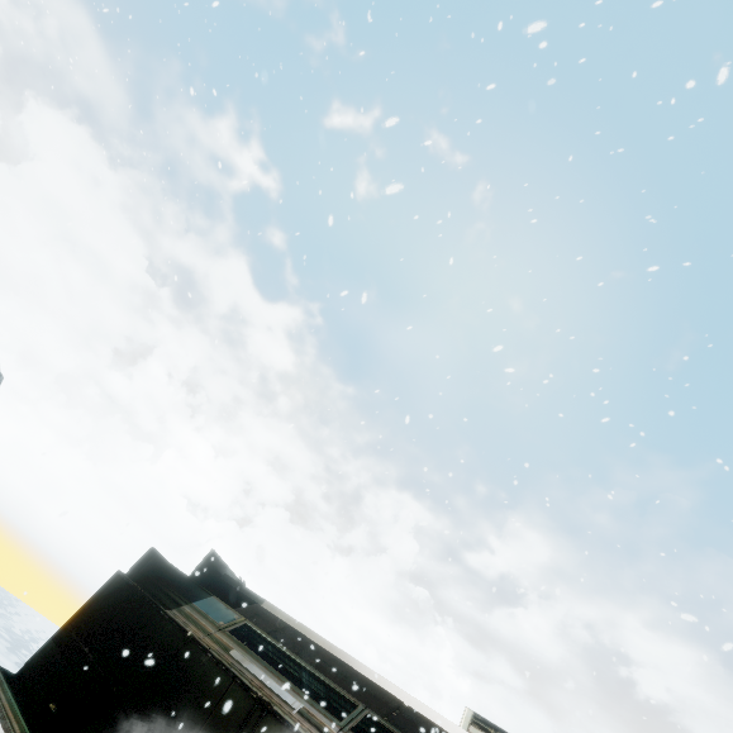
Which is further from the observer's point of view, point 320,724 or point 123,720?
point 123,720

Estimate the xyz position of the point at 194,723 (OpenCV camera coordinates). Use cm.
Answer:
(-311, 641, 704)

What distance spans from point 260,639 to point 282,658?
3.71 feet

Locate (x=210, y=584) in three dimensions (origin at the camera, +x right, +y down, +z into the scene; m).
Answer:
(-4.87, 6.76, 12.23)

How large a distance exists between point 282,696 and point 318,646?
10.1 feet

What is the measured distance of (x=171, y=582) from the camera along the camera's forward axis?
10655 millimetres

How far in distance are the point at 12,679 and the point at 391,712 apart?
328 inches

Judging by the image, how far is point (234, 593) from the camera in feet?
39.6

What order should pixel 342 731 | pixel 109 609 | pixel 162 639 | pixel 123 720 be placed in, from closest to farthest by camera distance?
pixel 342 731, pixel 123 720, pixel 162 639, pixel 109 609

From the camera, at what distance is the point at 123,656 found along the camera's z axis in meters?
8.45

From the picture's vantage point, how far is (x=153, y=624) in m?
8.88

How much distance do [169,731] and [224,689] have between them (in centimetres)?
109

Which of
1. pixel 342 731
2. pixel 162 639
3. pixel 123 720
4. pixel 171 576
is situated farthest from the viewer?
pixel 171 576

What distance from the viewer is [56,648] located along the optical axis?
9071 mm

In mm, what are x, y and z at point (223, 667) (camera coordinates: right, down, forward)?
(-2820, 5885, 7692)

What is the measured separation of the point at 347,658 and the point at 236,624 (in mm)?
2992

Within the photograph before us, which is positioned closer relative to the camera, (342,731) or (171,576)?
(342,731)

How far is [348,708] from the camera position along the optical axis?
36.6 feet

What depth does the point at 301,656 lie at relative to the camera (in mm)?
9596

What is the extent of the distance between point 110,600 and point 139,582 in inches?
29.1

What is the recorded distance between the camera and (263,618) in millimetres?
10975

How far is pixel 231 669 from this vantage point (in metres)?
7.63

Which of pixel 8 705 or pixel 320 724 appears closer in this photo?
pixel 320 724
